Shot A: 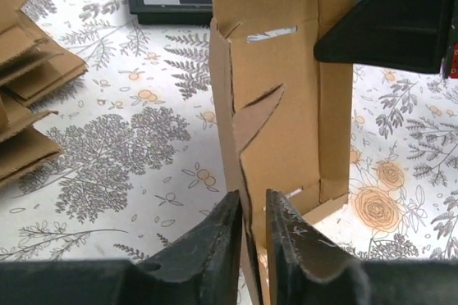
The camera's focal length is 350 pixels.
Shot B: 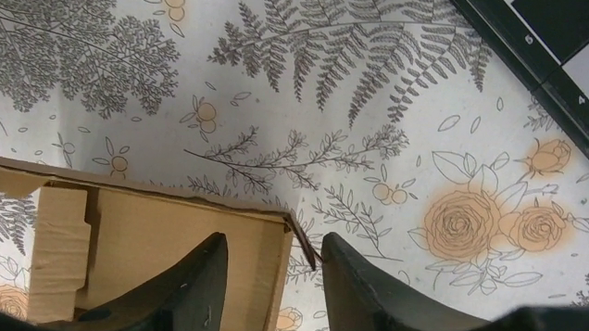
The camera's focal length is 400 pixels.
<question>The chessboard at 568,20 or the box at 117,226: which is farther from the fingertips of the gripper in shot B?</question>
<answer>The chessboard.</answer>
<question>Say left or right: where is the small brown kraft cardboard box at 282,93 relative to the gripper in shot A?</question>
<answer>Right.</answer>
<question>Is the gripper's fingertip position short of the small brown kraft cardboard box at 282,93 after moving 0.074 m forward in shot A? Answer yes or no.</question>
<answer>Yes.</answer>
